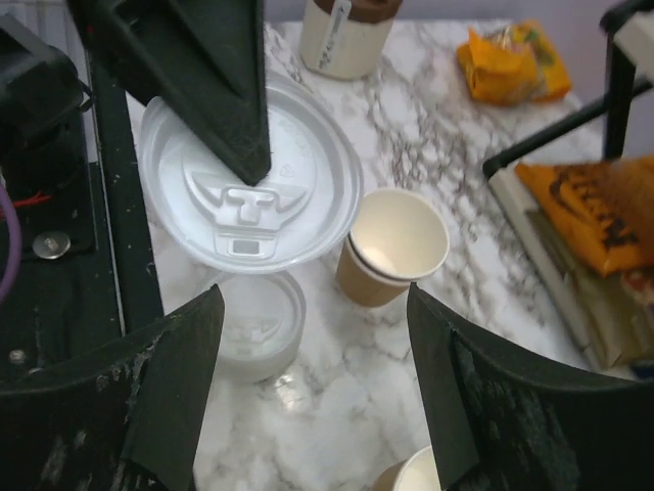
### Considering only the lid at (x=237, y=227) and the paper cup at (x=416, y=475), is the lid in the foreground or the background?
The foreground

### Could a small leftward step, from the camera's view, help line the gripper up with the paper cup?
No

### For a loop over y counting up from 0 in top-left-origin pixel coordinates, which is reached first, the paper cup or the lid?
The lid

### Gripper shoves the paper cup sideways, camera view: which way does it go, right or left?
Right

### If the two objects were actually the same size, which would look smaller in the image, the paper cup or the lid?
The paper cup

